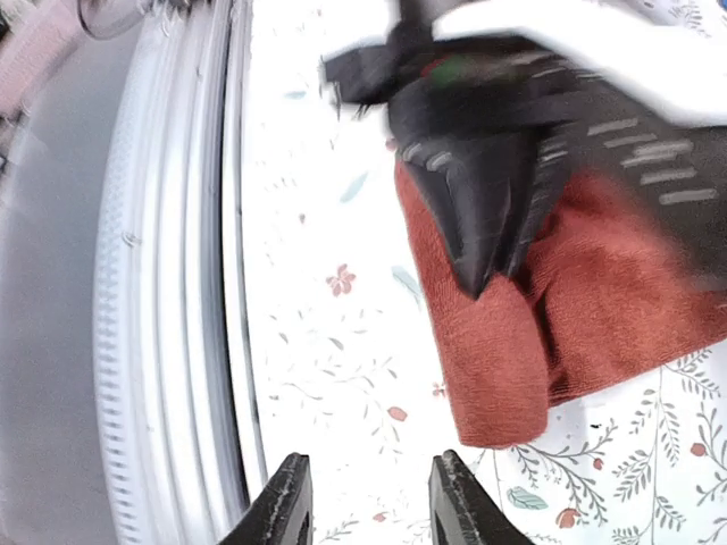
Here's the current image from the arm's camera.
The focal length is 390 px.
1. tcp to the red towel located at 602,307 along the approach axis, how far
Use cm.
7.3 cm
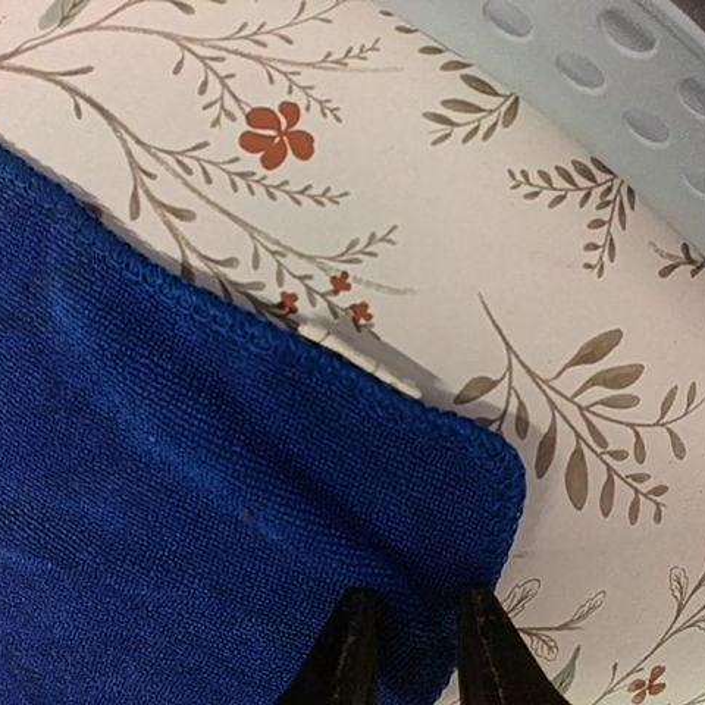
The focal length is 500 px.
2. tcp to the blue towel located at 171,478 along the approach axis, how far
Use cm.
0.6 cm
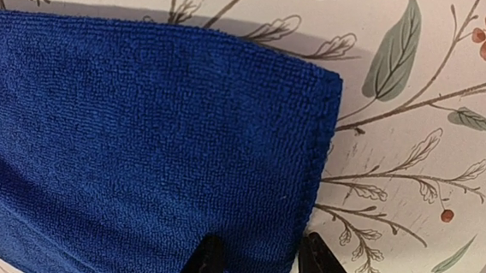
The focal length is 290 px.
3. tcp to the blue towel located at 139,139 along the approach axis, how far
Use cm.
0.6 cm
